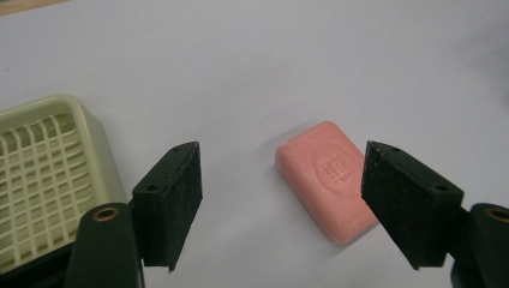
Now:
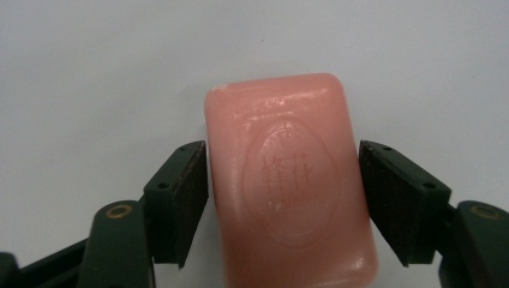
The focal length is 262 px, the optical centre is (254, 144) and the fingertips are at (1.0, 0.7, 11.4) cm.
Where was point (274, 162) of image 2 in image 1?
[327, 164]
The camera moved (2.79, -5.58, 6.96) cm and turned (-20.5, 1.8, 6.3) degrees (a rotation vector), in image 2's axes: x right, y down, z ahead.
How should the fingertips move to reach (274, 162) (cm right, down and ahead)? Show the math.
Same point in image 1: (327, 164)
Lens distortion: small
Corrected for the turn = (327, 164) rotated by (20.5, -1.8, -6.3) degrees = (318, 60)
Disparity in y = 60 - 162 = -102 px
Pixels from centre = 60 - 144 = -84 px
Depth = (focal length * move down - pixels from centre * move ahead) / disparity = (262 * (-5.58) - (-84) * 6.96) / (-102) = (-1461.96 - (-584.64)) / (-102) = -877.32 / (-102) = 8.6 cm
Right of the camera = (x - centre x) * depth / focal length = (274 - 254) * 8.6 / 262 = 0.7 cm
Down from the camera = (y - centre y) * depth / focal length = (162 - 144) * 8.6 / 262 = 0.6 cm
From the fingertips = (right, down, depth) - fingertips = (0.7, 0.6, 8.6) - (1.0, 0.7, 11.4) = (-0.3, -0.1, -2.8) cm
Between the fingers? maybe
